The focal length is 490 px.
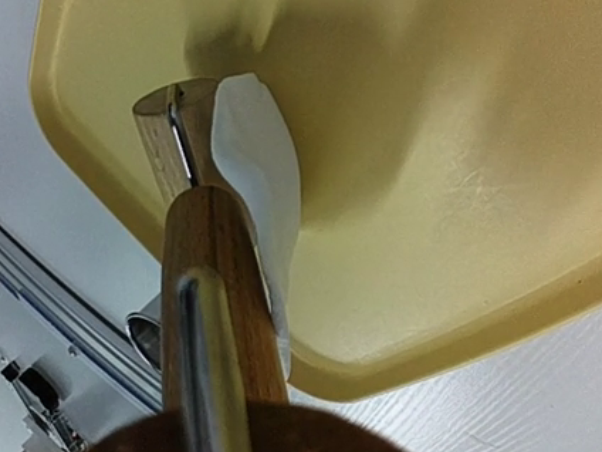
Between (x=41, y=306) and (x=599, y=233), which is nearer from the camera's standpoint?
(x=599, y=233)

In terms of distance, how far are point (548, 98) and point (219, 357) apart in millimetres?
100

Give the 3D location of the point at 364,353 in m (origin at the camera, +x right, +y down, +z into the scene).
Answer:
(0.028, 0.056, 0.212)

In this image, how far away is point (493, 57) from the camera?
114mm

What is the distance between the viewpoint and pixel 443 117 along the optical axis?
0.13m

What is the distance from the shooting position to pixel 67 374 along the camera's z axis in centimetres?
52.7

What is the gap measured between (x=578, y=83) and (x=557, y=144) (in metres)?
0.02

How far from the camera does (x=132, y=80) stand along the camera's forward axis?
0.19 metres

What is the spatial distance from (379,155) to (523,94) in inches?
1.95

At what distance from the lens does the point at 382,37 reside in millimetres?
126

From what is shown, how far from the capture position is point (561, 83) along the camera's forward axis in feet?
0.35

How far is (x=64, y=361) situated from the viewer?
19.35 inches

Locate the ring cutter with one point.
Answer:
(142, 334)

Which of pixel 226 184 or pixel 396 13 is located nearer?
pixel 396 13

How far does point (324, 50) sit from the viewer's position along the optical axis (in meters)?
0.14

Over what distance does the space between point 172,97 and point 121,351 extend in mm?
276

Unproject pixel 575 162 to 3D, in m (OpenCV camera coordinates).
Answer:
(0.074, -0.016, 0.117)

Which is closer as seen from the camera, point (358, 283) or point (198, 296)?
point (198, 296)
